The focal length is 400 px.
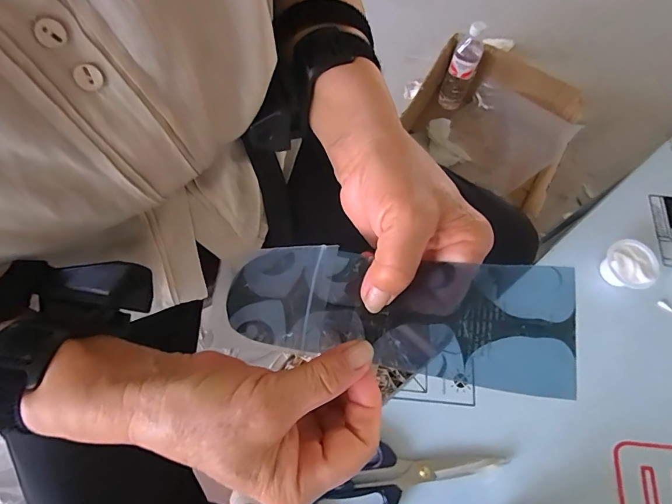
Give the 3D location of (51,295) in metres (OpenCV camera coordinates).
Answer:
(-0.164, 0.025, 0.233)

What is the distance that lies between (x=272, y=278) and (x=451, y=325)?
0.365 ft

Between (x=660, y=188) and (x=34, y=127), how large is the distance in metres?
0.625

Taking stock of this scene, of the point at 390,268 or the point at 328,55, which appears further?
the point at 328,55

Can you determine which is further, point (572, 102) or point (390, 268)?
point (572, 102)

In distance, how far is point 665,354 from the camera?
0.427 m

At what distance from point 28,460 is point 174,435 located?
264 mm

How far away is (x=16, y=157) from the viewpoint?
18.4 centimetres

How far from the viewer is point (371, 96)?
246 millimetres

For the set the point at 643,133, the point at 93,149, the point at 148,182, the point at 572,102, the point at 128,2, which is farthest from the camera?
the point at 643,133

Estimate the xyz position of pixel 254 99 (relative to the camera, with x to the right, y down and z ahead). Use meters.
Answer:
(-0.049, -0.092, 0.244)

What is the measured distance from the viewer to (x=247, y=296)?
0.856 ft

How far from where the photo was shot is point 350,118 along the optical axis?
0.802 feet

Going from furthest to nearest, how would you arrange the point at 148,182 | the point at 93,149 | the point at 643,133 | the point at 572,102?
the point at 643,133, the point at 572,102, the point at 148,182, the point at 93,149

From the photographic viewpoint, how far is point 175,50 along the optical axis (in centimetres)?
19.7

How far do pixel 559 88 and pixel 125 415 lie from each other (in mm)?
1088

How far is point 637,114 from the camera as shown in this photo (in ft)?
3.633

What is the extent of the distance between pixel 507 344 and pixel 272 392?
11.0 cm

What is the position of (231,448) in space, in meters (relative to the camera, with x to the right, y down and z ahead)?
(-0.046, 0.086, 0.176)

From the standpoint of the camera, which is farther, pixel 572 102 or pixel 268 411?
pixel 572 102

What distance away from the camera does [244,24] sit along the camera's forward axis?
21.2 cm

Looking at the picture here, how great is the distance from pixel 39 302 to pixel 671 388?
1.823 feet

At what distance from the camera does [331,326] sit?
224mm
